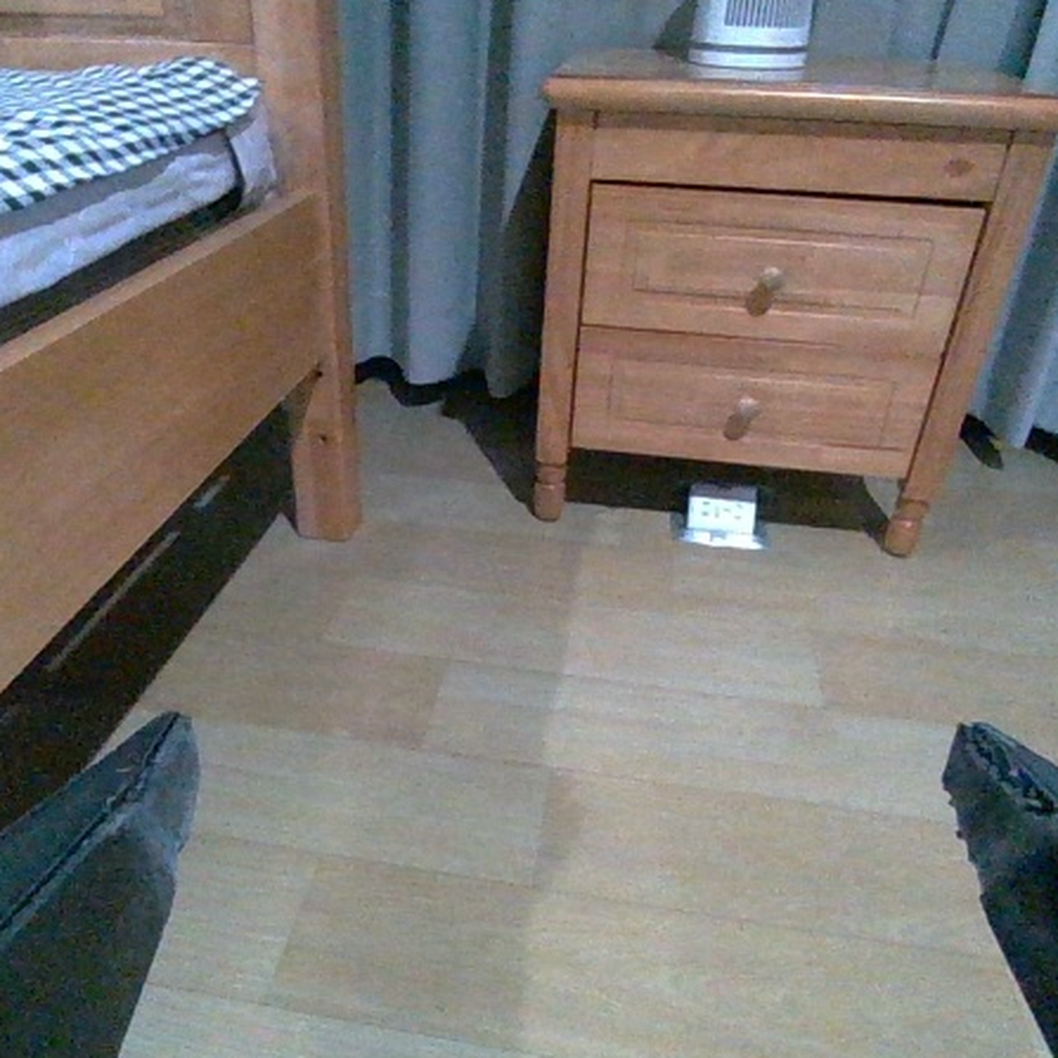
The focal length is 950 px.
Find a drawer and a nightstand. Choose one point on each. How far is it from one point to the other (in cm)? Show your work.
Drawer: pixel (860, 275), depth ≈ 92.6 cm
Nightstand: pixel (782, 256), depth ≈ 93.1 cm
Offset across the image ≈ 7.8 cm
Depth offset = 93.1 - 92.6 = 0.5 cm
Straight-line distance = √(offset across the image² + depth offset²) = √(7.8² + 0.5²) = 7.8 cm
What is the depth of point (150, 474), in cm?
60.0
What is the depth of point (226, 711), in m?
0.867
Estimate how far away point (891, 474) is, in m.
1.022
